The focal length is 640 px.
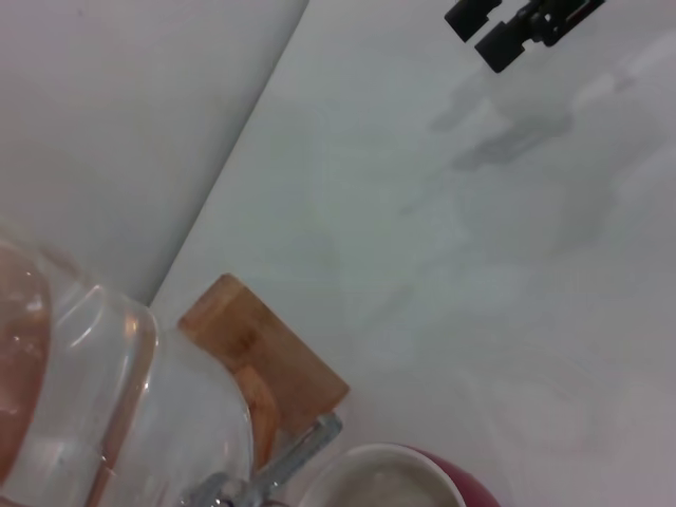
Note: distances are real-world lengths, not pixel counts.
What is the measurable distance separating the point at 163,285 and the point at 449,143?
23.6 cm

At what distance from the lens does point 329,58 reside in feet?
1.762

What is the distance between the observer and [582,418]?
1.065 ft

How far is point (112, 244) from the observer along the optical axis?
1.557 ft

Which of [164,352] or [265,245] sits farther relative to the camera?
[265,245]

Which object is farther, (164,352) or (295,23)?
(295,23)

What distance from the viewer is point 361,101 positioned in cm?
49.6

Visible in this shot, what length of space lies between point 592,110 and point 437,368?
0.633 ft

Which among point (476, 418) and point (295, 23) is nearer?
point (476, 418)

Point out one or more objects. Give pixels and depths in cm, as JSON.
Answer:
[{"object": "stand", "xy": [265, 360], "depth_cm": 30.8}]

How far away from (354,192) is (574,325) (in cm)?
17.7

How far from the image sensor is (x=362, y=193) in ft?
1.482

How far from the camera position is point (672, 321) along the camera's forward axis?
331 mm

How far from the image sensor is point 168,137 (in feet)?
1.644

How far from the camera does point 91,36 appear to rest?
0.435 metres

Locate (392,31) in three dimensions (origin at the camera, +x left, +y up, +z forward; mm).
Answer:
(-50, 182, 521)

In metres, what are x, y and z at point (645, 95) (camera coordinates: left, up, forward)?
(-0.194, 0.099, 0.401)

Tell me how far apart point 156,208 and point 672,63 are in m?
0.370
